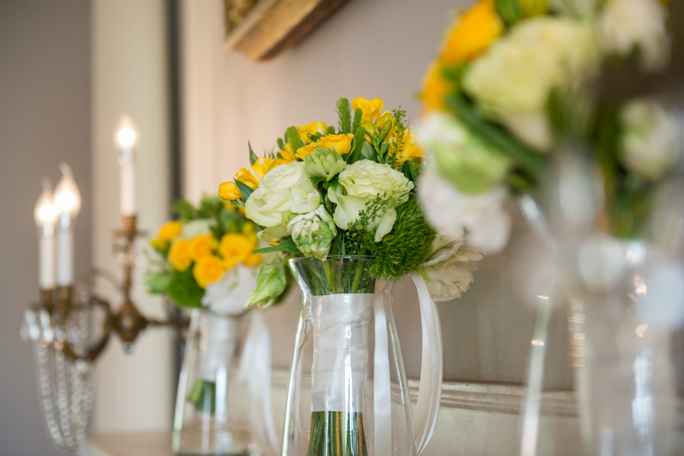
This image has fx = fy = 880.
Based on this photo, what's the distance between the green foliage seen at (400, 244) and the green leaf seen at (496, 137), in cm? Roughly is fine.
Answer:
roughly 20 cm
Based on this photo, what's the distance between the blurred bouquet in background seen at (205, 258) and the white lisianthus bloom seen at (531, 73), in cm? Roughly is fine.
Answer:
roughly 62 cm
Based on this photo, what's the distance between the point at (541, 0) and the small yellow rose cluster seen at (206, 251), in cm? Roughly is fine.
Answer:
roughly 62 cm
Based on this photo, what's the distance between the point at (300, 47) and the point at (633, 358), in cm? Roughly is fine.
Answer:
roughly 84 cm
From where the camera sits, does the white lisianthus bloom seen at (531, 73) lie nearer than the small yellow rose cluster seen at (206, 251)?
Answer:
yes
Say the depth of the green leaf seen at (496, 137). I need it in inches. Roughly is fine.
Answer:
roughly 22 in
